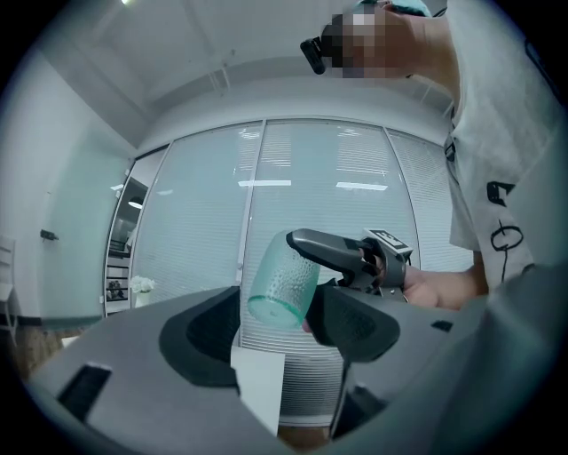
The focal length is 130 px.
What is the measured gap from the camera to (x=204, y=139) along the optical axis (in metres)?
1.044

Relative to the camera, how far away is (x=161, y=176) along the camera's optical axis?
987mm

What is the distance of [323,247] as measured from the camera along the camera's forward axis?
12.8 centimetres

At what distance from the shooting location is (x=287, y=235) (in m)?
0.142

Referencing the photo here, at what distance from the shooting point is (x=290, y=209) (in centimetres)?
77.4

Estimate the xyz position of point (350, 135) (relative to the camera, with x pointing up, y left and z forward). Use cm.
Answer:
(73.7, -54.6, 90.6)

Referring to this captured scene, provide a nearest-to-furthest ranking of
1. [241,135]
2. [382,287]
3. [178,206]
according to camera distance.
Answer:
[382,287] < [178,206] < [241,135]

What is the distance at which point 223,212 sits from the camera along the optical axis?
31.81 inches

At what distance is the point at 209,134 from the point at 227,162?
52.5cm

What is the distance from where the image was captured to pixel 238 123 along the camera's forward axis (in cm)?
104.6

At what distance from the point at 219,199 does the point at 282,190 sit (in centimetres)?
42.5

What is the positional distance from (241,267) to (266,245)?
182 mm

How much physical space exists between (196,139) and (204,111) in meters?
0.554

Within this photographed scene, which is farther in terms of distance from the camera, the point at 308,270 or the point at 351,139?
the point at 351,139

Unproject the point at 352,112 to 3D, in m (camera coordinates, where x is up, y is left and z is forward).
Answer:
(1.100, -0.674, 0.980)

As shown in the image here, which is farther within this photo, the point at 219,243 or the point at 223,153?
the point at 223,153

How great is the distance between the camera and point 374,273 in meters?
0.131
